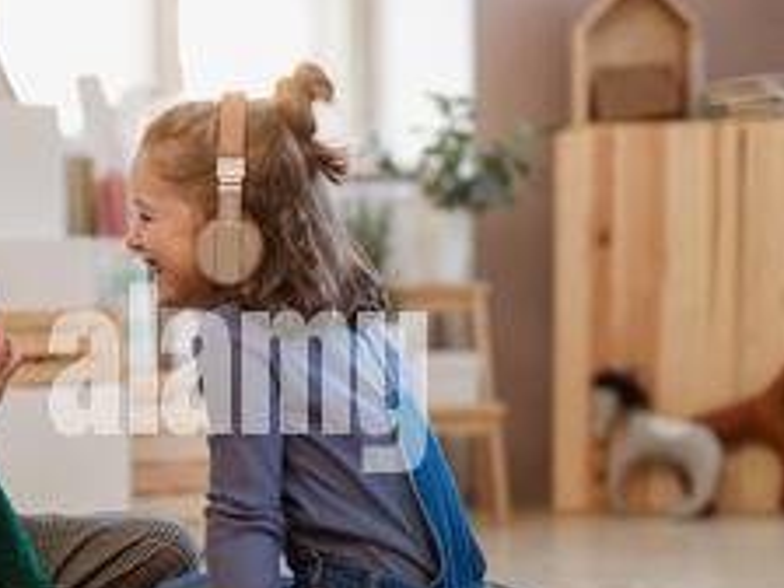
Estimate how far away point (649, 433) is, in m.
3.393
